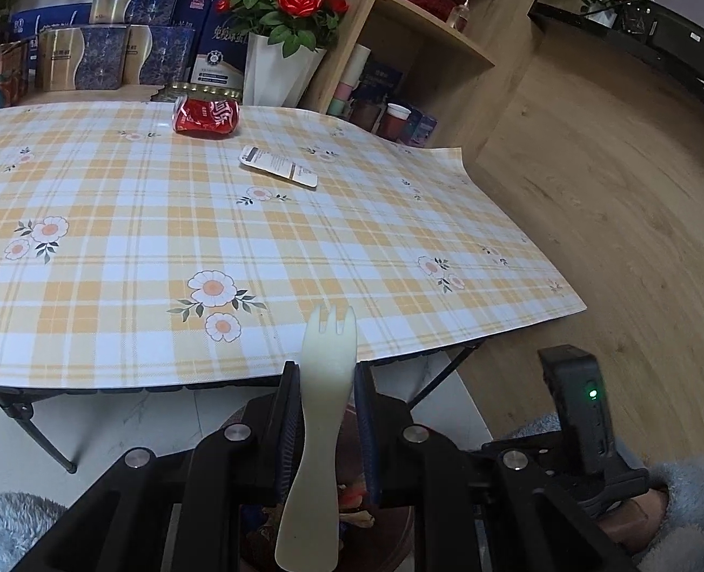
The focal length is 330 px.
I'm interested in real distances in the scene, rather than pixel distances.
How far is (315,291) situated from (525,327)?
0.311 meters

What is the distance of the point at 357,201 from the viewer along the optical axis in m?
0.460

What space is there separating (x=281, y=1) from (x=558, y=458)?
2.367 ft

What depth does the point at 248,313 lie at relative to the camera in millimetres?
248

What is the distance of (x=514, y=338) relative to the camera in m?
0.857

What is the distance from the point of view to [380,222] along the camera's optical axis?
44.2cm

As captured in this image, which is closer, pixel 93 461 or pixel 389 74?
pixel 93 461

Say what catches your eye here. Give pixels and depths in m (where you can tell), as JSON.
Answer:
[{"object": "yellow checked cloth", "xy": [154, 228], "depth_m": 0.263}, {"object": "folding bench", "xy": [19, 401]}, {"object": "open wooden shelf", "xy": [434, 28], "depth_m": 0.634}]

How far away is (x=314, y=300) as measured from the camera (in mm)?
287

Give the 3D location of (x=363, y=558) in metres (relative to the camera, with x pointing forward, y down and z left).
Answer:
(0.320, 0.348, -0.024)

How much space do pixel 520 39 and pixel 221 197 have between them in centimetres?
92.8

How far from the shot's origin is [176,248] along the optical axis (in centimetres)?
26.0

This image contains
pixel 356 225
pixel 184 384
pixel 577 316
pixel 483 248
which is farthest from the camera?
pixel 577 316

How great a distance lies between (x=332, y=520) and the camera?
9.8 cm

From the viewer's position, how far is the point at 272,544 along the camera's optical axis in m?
0.317

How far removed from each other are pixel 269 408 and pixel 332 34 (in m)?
0.760

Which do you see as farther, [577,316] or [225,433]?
[577,316]

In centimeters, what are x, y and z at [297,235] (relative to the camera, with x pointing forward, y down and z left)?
(34.5, -5.4, 5.7)
